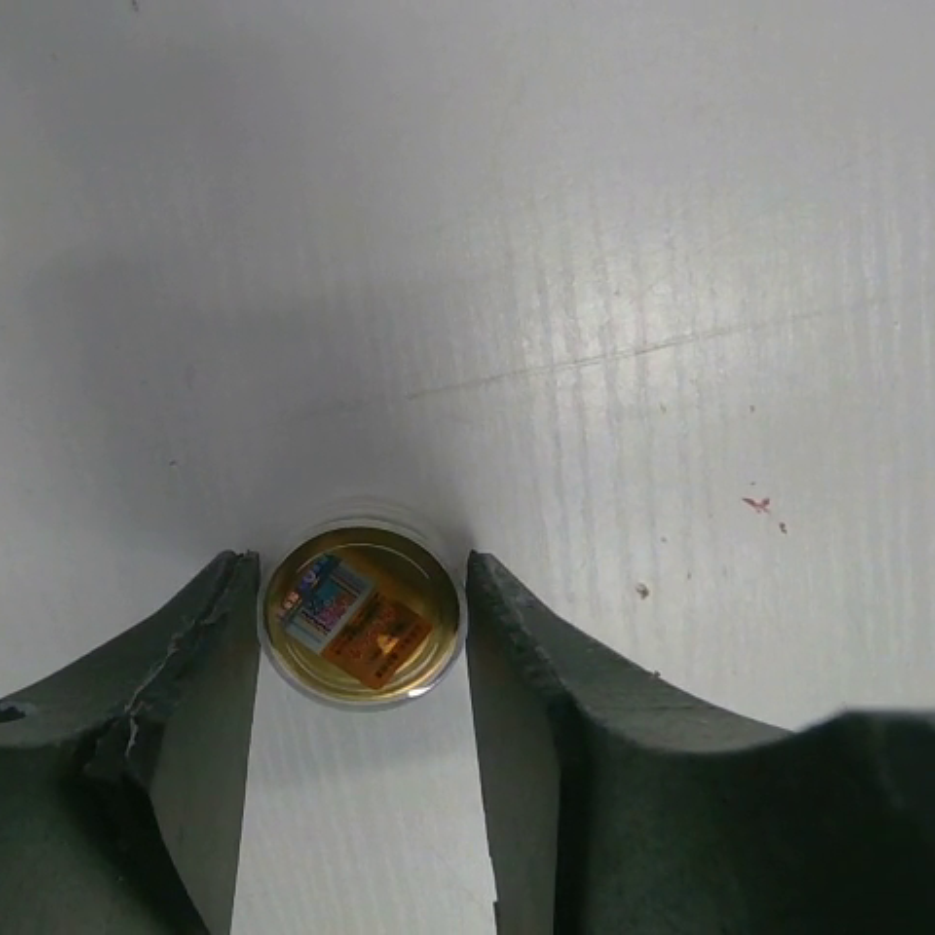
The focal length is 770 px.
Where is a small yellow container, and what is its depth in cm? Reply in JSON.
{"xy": [361, 622], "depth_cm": 14.1}
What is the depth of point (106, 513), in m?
0.151
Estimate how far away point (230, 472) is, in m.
0.147
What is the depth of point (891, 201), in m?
0.130
